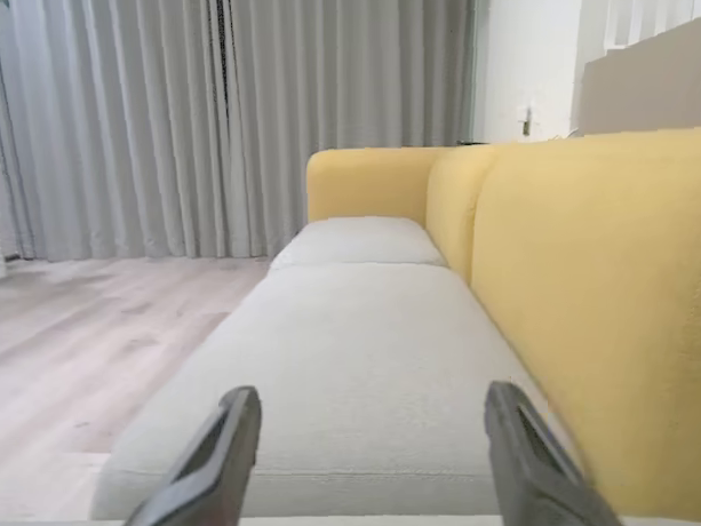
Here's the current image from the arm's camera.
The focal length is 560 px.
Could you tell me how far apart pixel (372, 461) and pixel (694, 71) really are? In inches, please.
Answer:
38.9in
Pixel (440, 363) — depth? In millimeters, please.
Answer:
798mm
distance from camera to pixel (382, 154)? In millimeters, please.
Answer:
2859mm
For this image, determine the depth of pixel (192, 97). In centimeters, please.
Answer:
373.7cm
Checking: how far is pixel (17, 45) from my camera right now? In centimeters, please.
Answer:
371.6cm
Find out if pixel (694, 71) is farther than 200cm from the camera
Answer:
no
